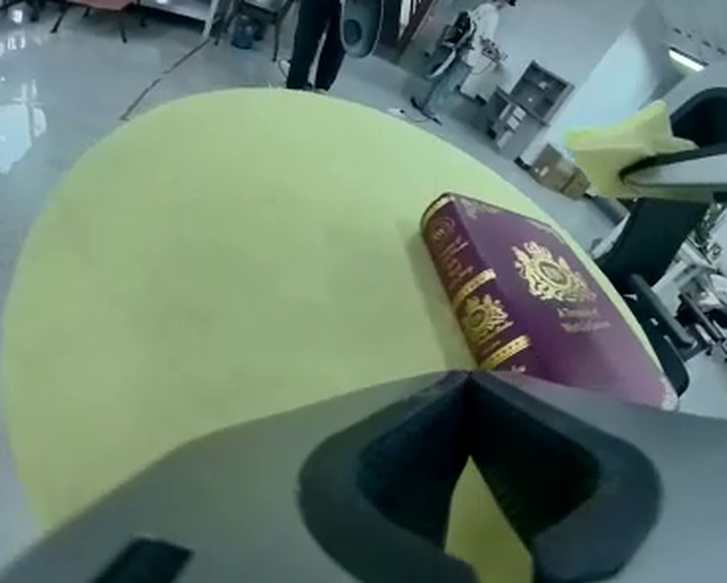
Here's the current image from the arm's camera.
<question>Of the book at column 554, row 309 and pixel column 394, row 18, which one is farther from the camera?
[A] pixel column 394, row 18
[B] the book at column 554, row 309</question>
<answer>A</answer>
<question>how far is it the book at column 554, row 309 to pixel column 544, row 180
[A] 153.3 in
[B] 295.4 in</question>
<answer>A</answer>
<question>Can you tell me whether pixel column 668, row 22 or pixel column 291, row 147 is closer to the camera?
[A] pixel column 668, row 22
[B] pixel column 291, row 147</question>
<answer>B</answer>
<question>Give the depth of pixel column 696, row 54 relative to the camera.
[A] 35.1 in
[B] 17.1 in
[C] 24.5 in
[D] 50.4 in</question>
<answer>D</answer>
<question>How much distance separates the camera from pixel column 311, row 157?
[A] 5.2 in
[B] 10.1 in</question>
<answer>B</answer>
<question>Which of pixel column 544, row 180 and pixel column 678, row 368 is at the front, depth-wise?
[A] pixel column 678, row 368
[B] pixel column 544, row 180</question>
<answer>A</answer>
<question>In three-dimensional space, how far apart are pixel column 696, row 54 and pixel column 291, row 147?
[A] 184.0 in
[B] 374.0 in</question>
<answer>A</answer>
